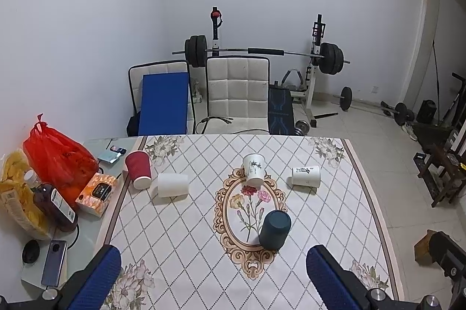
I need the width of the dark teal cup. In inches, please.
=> ~2.7 inches.
